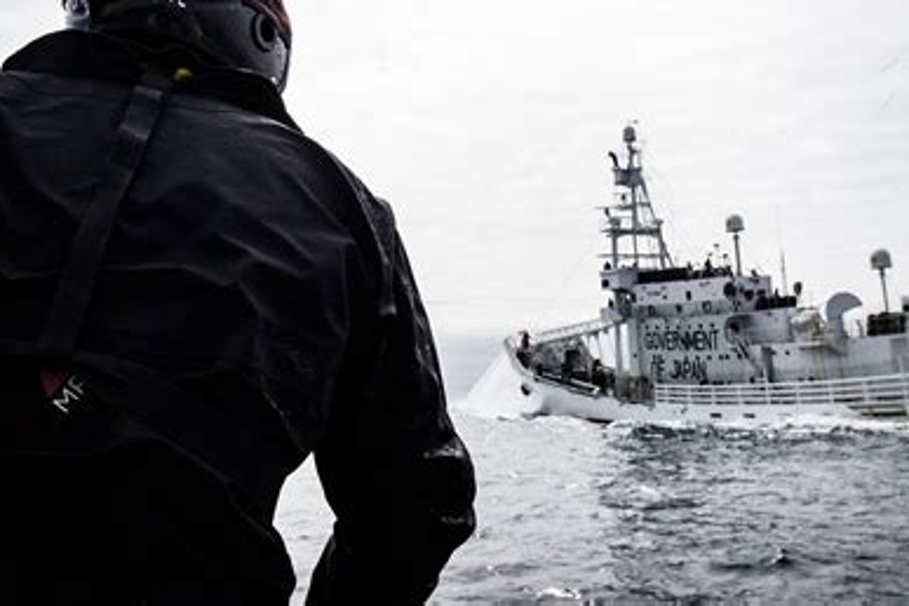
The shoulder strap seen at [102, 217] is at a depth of 795 millimeters.
